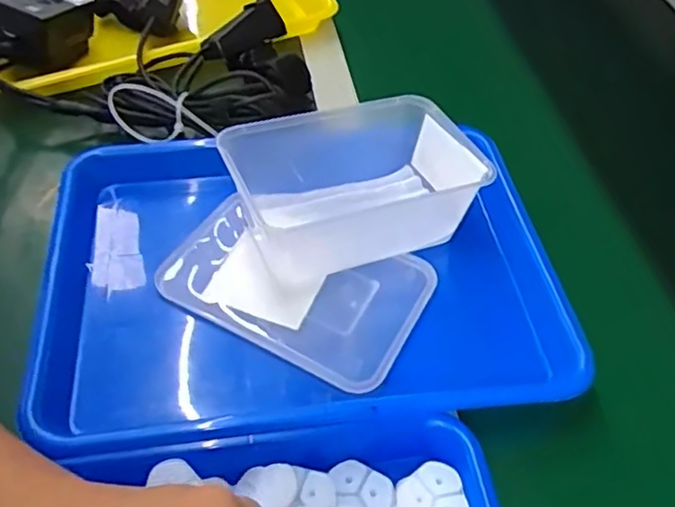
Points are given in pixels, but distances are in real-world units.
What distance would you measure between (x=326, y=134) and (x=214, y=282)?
13.8cm

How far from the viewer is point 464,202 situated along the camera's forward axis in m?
0.45

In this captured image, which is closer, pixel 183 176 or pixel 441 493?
pixel 441 493

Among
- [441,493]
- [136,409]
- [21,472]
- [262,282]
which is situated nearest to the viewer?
[21,472]

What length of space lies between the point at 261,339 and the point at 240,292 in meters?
0.04

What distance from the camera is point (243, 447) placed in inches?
13.68

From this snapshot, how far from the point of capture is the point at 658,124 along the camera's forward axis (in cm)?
156.1

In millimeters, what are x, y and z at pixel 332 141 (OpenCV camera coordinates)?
(-4, -84, 486)

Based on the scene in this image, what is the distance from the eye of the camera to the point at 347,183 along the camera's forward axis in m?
0.51

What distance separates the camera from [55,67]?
56.0 centimetres

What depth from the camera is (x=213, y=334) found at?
0.42 meters

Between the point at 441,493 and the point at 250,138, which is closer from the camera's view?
the point at 441,493

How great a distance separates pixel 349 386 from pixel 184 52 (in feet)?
1.17

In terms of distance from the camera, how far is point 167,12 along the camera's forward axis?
60.8cm

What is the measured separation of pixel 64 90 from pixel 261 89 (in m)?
0.19

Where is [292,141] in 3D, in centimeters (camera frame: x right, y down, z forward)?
(-3.3, -8.2, 47.2)

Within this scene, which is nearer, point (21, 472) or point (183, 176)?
point (21, 472)

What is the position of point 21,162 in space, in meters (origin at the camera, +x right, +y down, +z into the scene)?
(-0.260, -0.075, 0.532)

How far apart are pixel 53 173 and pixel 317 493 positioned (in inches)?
13.11

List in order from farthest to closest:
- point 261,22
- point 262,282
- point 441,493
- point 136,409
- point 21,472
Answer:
point 261,22 > point 262,282 > point 136,409 > point 441,493 > point 21,472

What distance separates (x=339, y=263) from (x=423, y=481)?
0.521 ft

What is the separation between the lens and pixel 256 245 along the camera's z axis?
0.46 metres

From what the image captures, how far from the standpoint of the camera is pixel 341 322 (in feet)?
1.38
